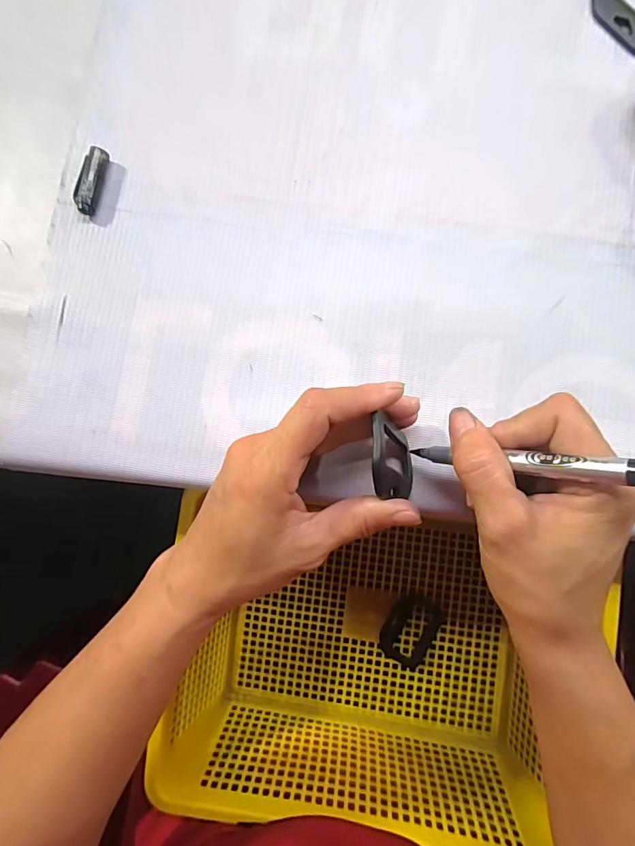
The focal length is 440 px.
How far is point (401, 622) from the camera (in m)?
0.392
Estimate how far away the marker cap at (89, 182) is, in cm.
26.8
